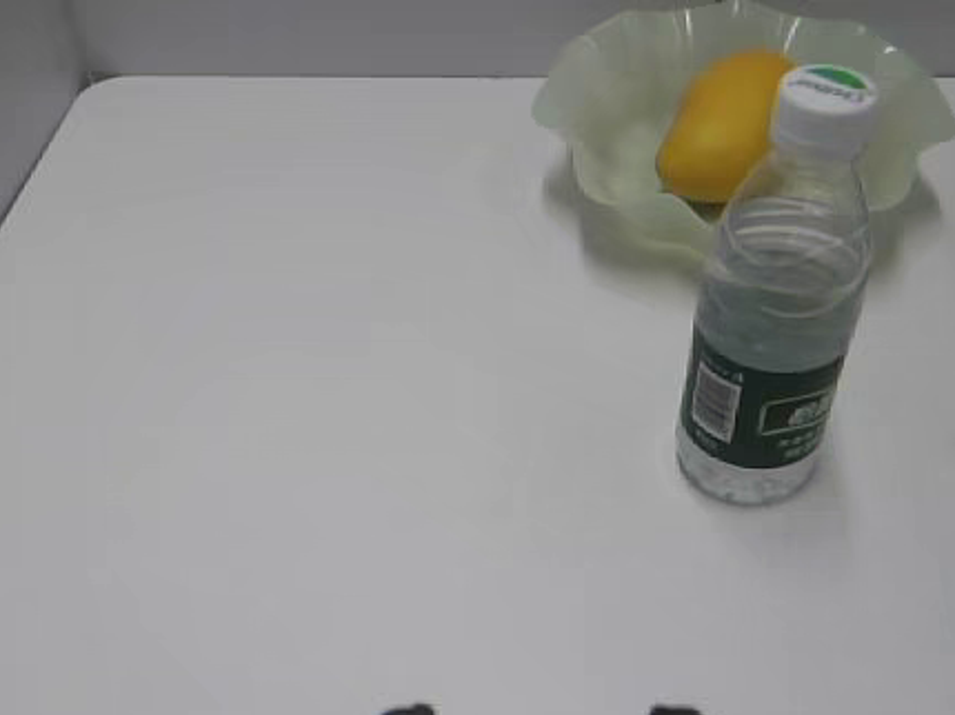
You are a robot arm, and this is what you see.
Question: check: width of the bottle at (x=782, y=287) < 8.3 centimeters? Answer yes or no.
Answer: Yes.

